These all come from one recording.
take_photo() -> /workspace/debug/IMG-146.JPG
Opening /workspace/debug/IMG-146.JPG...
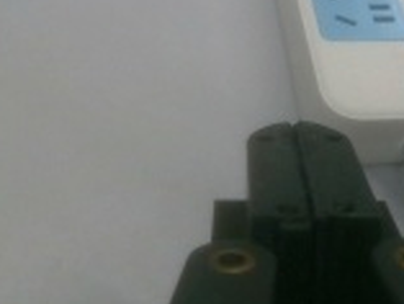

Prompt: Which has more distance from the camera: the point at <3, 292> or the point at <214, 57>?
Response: The point at <214, 57>.

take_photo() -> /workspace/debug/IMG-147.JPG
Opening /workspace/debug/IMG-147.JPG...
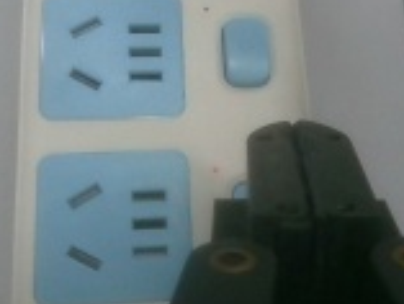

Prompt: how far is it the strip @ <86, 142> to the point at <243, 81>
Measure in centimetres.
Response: Around 4.0 cm.

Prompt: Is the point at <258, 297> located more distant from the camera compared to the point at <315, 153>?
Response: No.

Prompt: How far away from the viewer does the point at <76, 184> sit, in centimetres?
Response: Around 12.9 cm.

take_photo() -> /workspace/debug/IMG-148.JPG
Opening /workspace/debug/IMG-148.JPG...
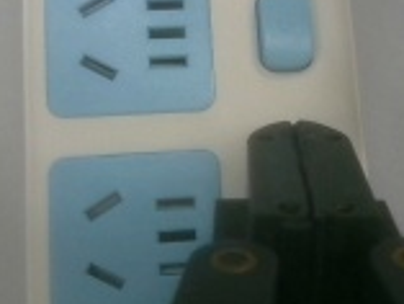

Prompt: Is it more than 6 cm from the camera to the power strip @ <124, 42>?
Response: Yes.

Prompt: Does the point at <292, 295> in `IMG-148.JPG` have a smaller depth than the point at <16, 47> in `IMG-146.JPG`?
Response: Yes.

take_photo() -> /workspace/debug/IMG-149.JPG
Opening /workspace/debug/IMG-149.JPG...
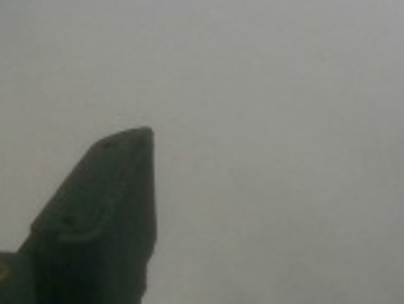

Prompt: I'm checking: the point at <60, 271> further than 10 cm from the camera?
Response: No.

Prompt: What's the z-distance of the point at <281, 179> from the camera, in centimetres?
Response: Around 19.5 cm.

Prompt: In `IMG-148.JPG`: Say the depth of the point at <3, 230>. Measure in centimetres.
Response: Around 14.2 cm.

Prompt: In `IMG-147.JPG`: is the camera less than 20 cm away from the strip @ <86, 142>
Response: Yes.

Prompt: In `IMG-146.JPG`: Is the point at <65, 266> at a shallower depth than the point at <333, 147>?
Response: No.

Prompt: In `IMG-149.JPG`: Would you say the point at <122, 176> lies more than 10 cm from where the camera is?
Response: No.

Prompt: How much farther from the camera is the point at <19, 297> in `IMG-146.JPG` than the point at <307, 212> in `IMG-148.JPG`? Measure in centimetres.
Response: 8.8 cm.

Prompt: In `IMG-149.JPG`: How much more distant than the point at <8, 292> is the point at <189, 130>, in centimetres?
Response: Around 14.8 cm.

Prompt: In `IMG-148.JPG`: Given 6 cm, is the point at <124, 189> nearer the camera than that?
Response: No.

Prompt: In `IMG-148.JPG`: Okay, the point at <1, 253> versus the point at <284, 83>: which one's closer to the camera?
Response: The point at <284, 83>.

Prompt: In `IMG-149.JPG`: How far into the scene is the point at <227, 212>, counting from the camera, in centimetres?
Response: Around 19.0 cm.

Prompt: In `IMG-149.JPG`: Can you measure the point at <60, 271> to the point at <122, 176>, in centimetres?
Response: Around 1.9 cm.

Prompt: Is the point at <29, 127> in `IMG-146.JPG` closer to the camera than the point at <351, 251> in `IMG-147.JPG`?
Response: No.

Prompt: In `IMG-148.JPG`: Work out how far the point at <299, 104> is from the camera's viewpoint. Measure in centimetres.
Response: Around 11.6 cm.

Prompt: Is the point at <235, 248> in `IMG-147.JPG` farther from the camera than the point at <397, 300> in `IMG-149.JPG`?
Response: No.

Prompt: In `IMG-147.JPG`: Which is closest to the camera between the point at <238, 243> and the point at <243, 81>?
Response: The point at <238, 243>.

